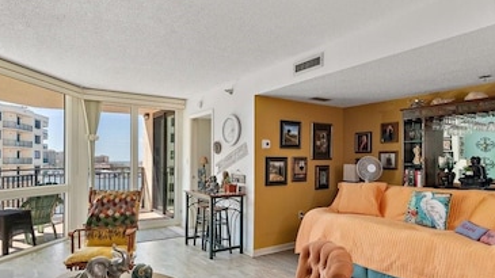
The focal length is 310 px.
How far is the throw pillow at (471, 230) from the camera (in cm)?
291.6
